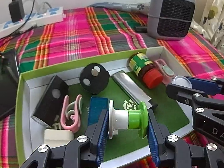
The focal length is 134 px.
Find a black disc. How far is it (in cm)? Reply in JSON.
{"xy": [94, 77], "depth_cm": 17.8}
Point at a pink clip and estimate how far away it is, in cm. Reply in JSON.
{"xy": [72, 111], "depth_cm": 14.5}
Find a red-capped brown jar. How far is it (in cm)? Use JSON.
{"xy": [145, 70], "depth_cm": 18.9}
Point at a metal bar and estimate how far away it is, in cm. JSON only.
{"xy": [130, 86], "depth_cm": 18.6}
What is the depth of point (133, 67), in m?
0.20
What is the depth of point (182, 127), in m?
0.16
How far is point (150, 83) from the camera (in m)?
0.18
